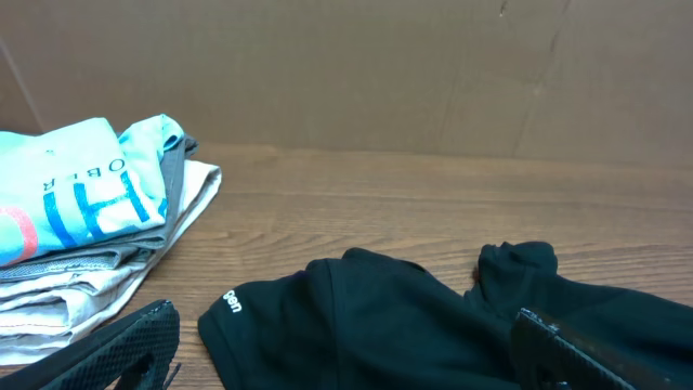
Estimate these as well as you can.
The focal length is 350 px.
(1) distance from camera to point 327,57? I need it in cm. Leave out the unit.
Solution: 53.1
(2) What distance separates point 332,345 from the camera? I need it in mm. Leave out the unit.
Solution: 209
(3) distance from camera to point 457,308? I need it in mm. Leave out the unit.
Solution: 220
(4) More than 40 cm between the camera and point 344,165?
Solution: Yes
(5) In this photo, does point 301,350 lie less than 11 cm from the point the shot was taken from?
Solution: No
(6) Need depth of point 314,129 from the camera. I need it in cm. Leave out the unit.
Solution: 59.4
